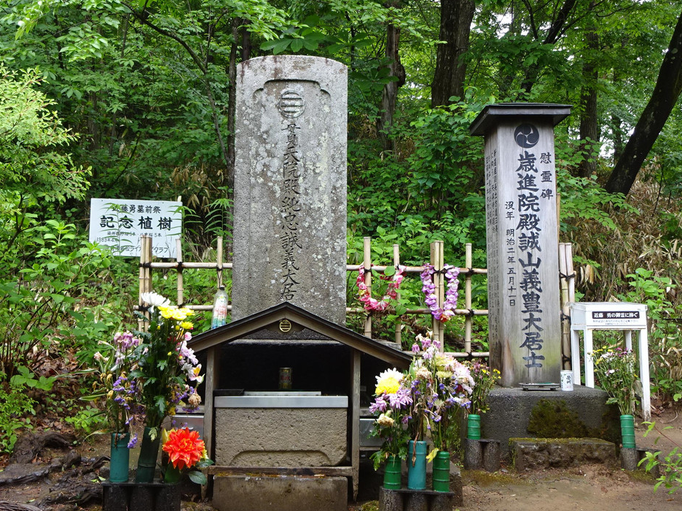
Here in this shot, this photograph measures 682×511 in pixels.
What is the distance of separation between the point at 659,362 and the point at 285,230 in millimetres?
5318

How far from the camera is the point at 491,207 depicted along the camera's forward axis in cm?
626

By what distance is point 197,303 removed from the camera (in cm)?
797

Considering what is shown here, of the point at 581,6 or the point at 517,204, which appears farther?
the point at 581,6

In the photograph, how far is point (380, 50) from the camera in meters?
12.8

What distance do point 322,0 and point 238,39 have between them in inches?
63.9

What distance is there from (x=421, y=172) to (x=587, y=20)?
392cm

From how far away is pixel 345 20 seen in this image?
1050 cm

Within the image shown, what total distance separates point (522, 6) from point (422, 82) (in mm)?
3957

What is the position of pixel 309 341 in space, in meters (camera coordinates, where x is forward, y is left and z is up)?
(4.85, 0.24, -0.65)

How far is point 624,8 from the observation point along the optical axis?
10147 mm

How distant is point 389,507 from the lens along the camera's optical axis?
11.6ft

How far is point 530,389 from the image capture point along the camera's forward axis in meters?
5.69

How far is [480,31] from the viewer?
13693 mm

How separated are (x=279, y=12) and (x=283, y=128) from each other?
8.07 feet

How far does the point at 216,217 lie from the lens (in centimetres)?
1043

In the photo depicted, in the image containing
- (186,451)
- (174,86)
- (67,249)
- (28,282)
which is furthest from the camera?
(174,86)

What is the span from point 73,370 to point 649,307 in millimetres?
7145

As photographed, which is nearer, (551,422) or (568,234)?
(551,422)

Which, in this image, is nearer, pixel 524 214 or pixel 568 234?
pixel 524 214

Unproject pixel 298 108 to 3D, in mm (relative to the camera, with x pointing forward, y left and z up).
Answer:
(5730, 383, 1316)

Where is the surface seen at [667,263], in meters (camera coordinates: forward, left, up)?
(10.26, -5.14, -0.13)

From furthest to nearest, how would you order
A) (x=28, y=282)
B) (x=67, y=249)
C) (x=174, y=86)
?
1. (x=174, y=86)
2. (x=67, y=249)
3. (x=28, y=282)
